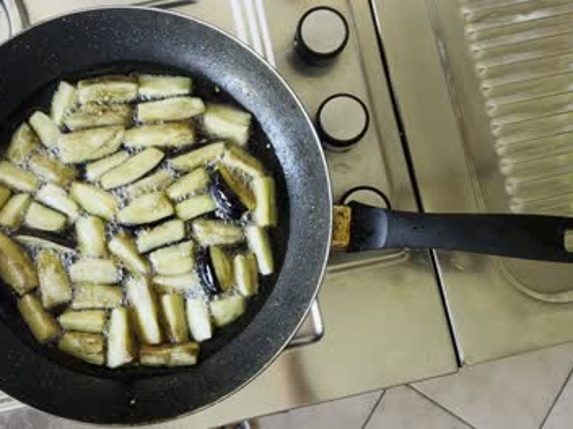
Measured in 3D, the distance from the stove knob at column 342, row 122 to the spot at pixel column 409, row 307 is 15.1 centimetres.
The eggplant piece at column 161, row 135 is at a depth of 80.2 centimetres.
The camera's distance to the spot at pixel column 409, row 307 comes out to 83.2 centimetres.
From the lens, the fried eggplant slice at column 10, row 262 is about 78.1 centimetres away.
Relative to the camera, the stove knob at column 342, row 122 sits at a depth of 82.2 centimetres.
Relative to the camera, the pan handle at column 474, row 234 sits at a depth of 75.0 centimetres.
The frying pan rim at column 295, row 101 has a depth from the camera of 76.7 centimetres.
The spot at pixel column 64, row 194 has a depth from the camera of 79.5 centimetres.
